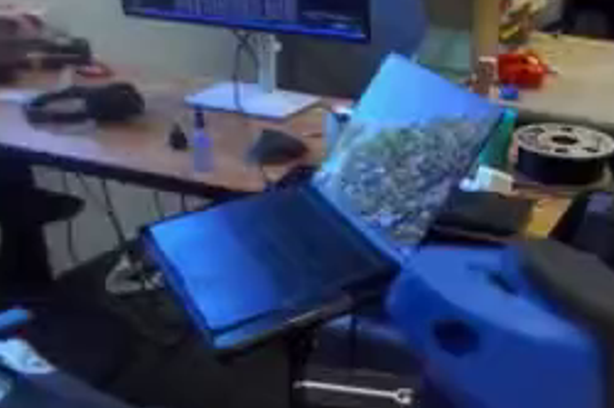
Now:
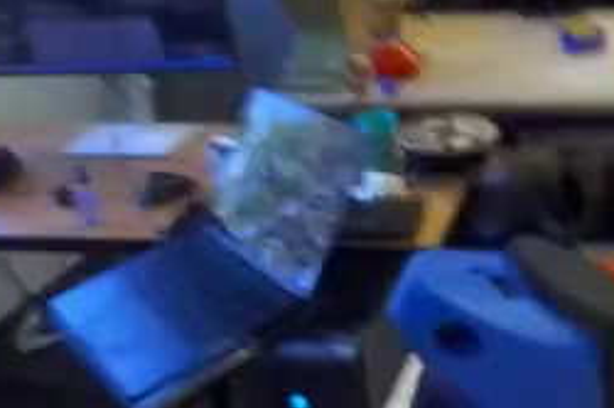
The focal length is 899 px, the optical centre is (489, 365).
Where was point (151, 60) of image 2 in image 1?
[284, 22]
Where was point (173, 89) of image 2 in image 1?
[301, 59]
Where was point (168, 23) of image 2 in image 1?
out of view
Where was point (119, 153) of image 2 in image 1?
[238, 109]
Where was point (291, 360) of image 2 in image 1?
[368, 337]
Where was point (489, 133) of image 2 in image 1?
[608, 148]
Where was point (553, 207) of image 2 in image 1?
out of view
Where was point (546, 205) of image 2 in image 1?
out of view
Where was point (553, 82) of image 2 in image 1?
out of view
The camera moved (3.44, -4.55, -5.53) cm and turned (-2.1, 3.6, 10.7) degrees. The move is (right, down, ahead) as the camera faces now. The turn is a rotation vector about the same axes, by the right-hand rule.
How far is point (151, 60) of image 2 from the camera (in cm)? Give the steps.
In image 1: (284, 22)
Lens distortion: small
Corrected for the turn = (284, 22) rotated by (2.1, -3.6, -10.7) degrees = (155, 28)
Disparity in y = 28 − 60 = -32 px
Pixels from centre = 28 − 365 = -337 px
Depth = (focal length × move down − pixels from centre × move ahead) / disparity = (899 × (-4.55) − (-337) × (-5.53)) / (-32) = (-4090.45 − 1863.61) / (-32) = -5954.06 / (-32) = 186.1 cm
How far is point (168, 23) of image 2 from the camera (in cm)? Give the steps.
In image 1: out of view, so can't triangulate
Depth by eye ≈ 181.9 cm
